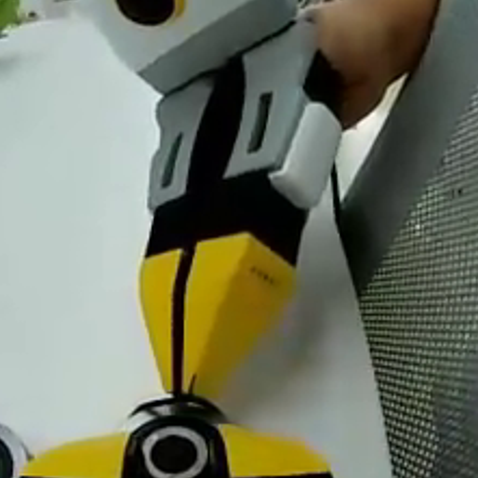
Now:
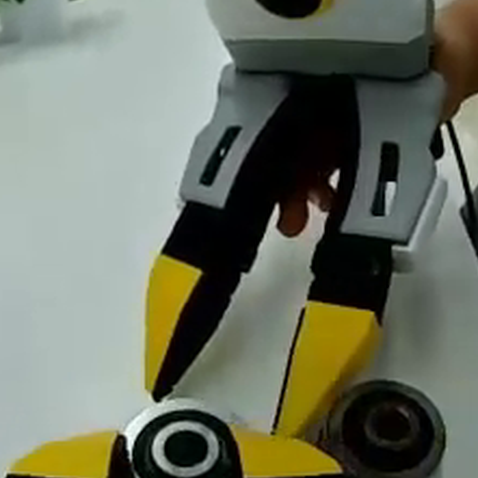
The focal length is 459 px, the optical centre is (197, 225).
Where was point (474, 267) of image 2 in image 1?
[352, 266]
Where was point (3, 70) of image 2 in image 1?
out of view
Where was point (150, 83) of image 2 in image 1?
[42, 115]
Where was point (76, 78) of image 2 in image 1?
out of view
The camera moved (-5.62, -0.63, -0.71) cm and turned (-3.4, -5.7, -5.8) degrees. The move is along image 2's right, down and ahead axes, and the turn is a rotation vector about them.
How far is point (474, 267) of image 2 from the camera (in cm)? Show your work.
Same point in image 1: (352, 266)
Lens distortion: too large to triangulate
Depth ≈ 22.0 cm
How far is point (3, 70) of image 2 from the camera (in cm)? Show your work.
Same point in image 1: out of view, so can't triangulate
Depth ≈ 58.9 cm
